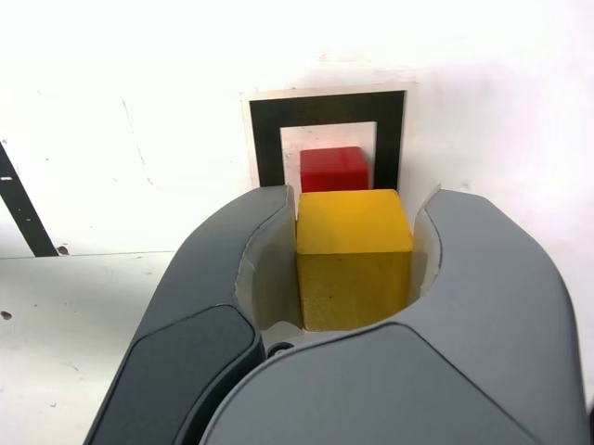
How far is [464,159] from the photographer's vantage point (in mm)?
246

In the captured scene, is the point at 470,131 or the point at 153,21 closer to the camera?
the point at 153,21

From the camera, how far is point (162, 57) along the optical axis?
21.4 centimetres

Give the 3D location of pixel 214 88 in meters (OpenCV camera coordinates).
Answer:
(-0.049, -0.083, 0.223)

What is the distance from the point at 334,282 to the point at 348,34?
6.18 inches

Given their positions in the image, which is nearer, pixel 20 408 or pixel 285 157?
pixel 285 157

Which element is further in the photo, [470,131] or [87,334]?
[87,334]

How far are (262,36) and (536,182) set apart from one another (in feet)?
0.692

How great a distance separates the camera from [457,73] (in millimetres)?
218

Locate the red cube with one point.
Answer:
[334, 170]

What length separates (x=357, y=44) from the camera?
0.210 meters

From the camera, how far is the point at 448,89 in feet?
0.731

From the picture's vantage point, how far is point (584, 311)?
0.316 meters

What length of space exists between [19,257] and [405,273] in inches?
12.26

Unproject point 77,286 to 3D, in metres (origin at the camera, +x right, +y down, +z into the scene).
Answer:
(-0.184, 0.054, 0.306)

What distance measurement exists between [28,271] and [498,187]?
1.229ft

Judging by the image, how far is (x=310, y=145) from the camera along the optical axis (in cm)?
24.1

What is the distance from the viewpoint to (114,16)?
0.204m
